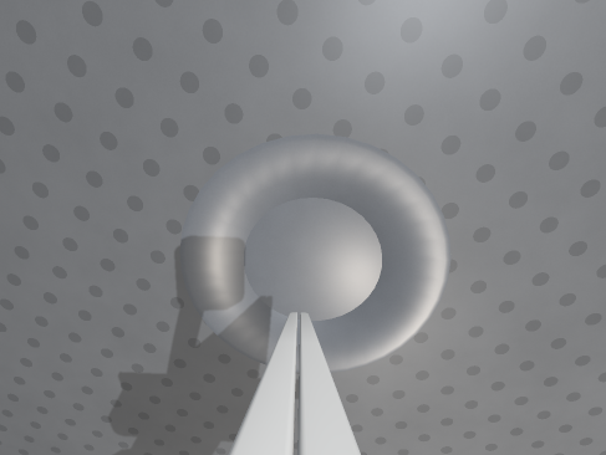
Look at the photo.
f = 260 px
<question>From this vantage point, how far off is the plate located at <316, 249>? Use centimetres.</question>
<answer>Roughly 15.4 centimetres.</answer>
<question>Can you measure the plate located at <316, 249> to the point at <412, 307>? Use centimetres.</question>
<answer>Roughly 6.7 centimetres.</answer>
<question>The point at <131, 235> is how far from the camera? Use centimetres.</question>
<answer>Roughly 16.0 centimetres.</answer>
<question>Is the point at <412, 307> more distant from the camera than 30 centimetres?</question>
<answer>Nope.</answer>
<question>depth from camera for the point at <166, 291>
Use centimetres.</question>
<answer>Roughly 17.3 centimetres.</answer>
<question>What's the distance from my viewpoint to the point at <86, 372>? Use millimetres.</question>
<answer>Roughly 203 millimetres.</answer>
